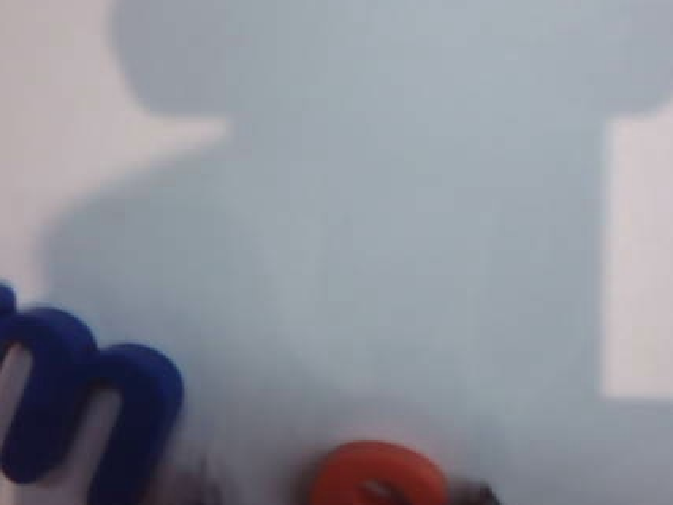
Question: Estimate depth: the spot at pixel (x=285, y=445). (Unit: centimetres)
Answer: 10.5

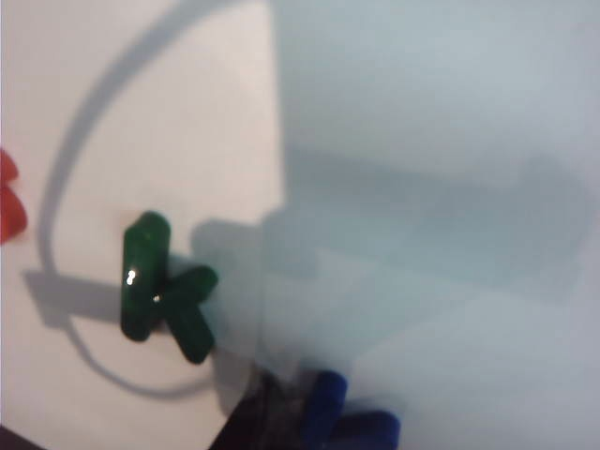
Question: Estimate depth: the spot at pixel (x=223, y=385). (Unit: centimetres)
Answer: 10.7

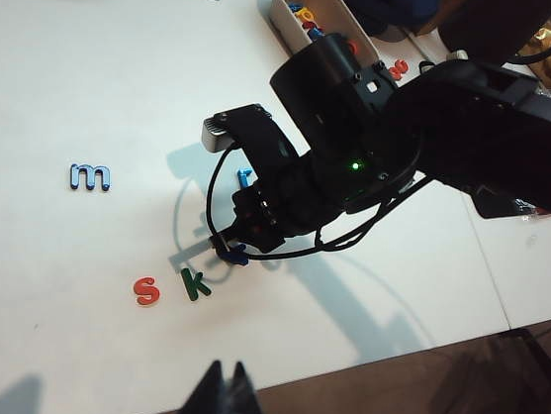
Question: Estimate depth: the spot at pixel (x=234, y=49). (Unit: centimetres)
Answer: 57.6

